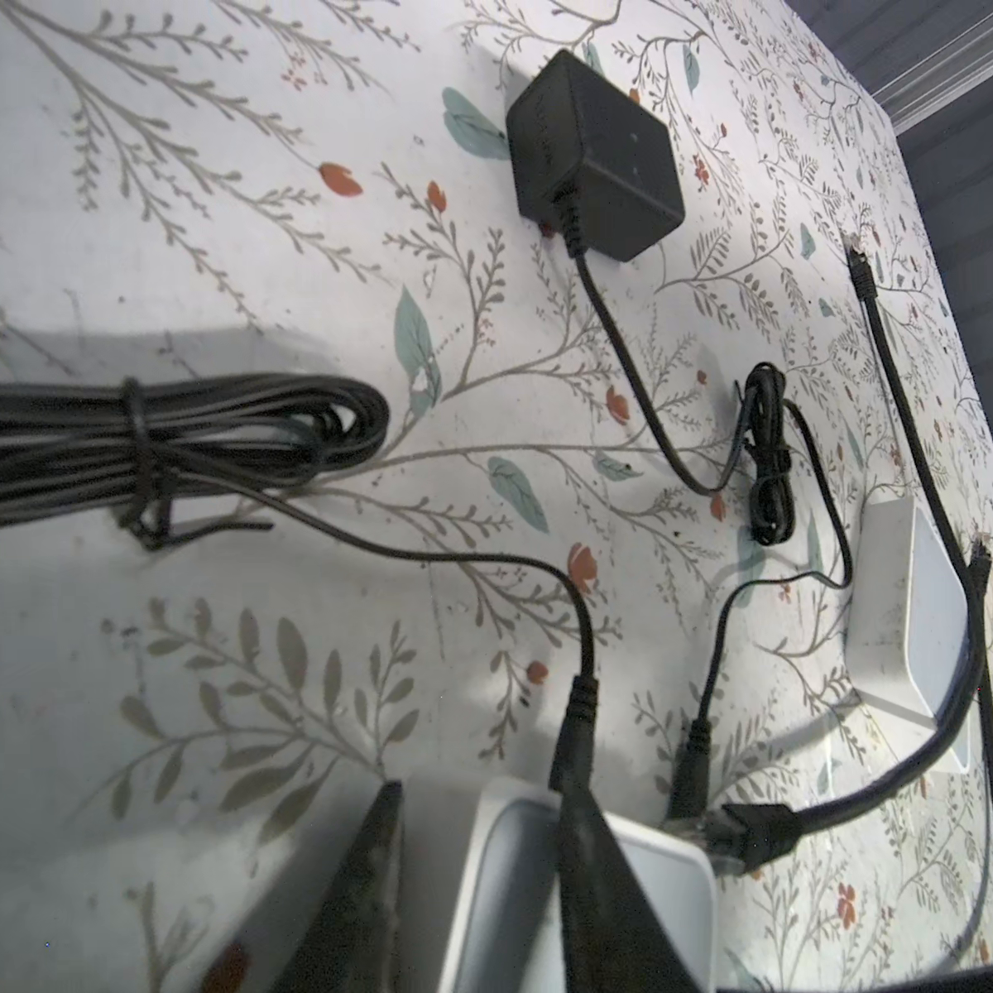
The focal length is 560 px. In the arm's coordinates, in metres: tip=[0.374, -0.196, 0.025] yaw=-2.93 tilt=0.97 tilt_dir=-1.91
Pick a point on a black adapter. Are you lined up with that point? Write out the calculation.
Black adapter: at (588, 146)
Where the gripper would land, going straight down: (476, 819)
Offset right in the image ~ 0.030 m
Offset up in the image ~ 0.147 m
Image right, in the arm's axes = (cos(yaw), sin(yaw)) = (cos(-2.93), sin(-2.93)) = (-0.978, -0.210)
Image up, in the arm's axes = (-sin(yaw), cos(yaw)) = (0.210, -0.978)
Move = offset right * image right + offset up * image up = 0.030 * (-0.978, -0.210) + 0.147 * (0.210, -0.978) = (0.002, -0.150) m
Goal = tip + move = (0.374, -0.196) + (0.002, -0.150) = (0.376, -0.346) m
Length of the move = sqrt(0.002**2 + (-0.150)**2) = 0.150 m
Lined up (within 0.02 m)? 0.150 >= 0.02, so no
